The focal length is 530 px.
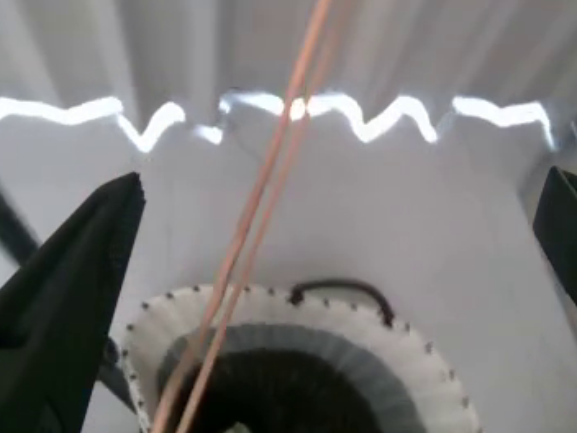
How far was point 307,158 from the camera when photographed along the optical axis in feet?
4.456

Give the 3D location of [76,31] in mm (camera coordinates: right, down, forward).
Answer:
(-437, -382, 1086)

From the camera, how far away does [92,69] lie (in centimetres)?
119.8

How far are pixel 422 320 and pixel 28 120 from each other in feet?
3.440

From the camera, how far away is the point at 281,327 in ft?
2.791

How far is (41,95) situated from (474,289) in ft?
3.696

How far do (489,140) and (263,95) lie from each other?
0.653 metres

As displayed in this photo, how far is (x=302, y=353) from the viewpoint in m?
0.969

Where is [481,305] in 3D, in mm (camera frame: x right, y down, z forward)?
(457, 211, 1245)

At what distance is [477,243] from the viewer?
1317 millimetres

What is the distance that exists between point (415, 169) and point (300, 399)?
68.4 centimetres

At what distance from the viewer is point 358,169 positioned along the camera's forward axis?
1.372 meters

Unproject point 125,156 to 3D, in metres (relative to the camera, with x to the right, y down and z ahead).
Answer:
(-0.393, -0.146, 1.284)

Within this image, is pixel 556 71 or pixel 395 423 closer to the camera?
pixel 395 423

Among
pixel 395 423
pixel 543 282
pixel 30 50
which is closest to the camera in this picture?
pixel 395 423

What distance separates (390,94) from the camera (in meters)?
1.369

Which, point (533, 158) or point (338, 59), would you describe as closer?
point (338, 59)

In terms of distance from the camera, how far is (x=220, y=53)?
1.103 metres

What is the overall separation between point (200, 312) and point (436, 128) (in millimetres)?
956

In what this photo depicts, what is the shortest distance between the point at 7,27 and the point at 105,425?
2.653ft

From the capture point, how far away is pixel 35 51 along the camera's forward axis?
3.638ft

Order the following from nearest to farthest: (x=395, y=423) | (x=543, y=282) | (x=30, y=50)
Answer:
(x=395, y=423) < (x=30, y=50) < (x=543, y=282)
